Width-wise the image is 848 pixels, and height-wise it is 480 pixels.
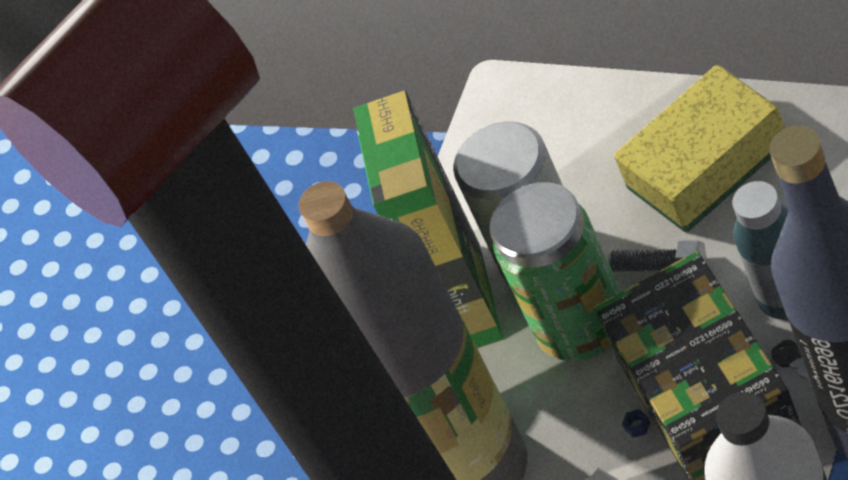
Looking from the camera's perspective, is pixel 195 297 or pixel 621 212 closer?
pixel 195 297

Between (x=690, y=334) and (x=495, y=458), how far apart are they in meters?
0.154

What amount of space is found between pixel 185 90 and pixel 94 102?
0.045 meters

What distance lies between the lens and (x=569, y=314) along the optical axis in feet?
6.802

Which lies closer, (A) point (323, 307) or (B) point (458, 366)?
(A) point (323, 307)

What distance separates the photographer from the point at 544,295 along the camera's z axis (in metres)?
2.056

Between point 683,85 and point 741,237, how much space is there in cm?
23.4

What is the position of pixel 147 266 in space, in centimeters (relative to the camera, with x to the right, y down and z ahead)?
(-20.7, 2.0, 229.4)

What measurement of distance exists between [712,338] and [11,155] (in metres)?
0.659

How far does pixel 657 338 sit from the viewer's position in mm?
2028

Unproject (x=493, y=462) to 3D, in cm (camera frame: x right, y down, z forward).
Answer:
(4.6, 14.8, 203.9)

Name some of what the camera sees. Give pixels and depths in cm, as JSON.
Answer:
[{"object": "sponge", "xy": [700, 148], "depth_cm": 215.0}, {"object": "jar", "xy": [554, 268], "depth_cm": 203.6}]

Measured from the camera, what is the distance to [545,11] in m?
2.546

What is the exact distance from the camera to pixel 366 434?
161.8cm

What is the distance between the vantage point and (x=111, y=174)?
141.9cm

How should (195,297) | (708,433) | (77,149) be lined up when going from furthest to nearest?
(708,433) → (195,297) → (77,149)

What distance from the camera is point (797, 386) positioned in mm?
2057

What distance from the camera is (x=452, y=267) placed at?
2082 mm
